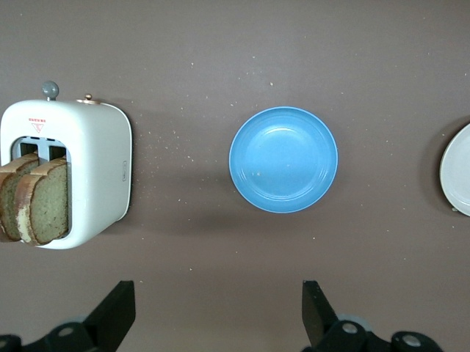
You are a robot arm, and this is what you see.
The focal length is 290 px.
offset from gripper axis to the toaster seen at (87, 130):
left: 205 mm, then up: 111 mm
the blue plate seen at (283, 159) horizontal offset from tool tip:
right: 96 mm
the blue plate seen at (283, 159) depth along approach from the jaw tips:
383 mm
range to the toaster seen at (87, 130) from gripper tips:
342 mm
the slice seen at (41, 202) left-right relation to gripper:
left
